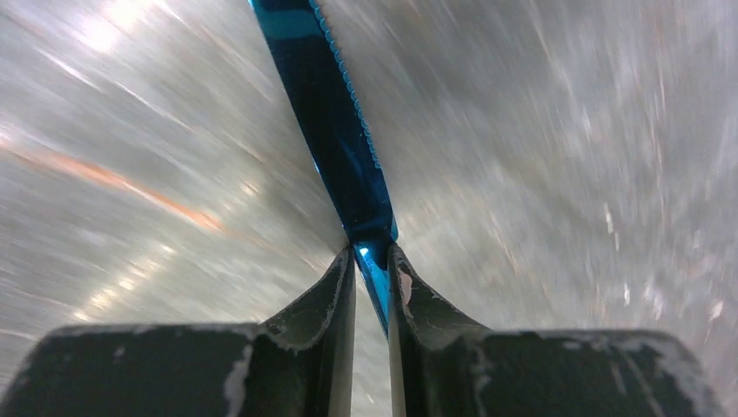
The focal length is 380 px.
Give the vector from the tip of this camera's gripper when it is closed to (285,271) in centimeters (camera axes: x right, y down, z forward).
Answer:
(-3.4, 0.6, 0.1)

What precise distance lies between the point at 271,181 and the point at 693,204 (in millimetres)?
183

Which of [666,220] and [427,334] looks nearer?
[427,334]

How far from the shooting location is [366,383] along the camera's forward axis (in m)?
0.203

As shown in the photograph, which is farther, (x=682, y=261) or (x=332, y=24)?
(x=682, y=261)

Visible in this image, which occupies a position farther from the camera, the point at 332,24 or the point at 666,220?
the point at 666,220

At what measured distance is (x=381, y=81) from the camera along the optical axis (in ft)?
0.376

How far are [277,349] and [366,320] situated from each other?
14.0cm

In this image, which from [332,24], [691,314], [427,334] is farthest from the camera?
[691,314]

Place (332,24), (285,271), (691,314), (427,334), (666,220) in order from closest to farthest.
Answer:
(427,334), (332,24), (285,271), (666,220), (691,314)

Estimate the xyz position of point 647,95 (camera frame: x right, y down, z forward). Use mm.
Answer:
(97, -41, 133)

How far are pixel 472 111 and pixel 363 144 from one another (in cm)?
3.8

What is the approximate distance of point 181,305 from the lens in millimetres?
151

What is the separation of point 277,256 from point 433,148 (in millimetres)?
72

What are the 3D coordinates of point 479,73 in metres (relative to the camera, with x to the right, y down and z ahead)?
(0.033, -0.043, 0.118)

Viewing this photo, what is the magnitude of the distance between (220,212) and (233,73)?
4.8 centimetres

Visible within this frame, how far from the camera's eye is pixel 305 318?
8.1cm

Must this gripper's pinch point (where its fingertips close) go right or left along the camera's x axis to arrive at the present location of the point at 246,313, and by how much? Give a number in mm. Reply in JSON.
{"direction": "left", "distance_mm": 53}

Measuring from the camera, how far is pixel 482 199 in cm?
14.6

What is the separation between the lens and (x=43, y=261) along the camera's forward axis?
130 millimetres

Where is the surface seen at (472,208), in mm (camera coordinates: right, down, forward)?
(38, -1, 148)

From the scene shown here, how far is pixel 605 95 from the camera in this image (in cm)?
13.0

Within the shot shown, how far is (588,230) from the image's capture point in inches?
6.52

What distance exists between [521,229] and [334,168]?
85 mm

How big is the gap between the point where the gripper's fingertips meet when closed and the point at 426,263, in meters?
0.027

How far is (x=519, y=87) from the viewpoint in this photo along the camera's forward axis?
0.123 m

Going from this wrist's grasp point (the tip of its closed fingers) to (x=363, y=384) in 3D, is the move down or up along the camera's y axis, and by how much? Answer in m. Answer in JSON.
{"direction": "down", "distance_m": 0.076}
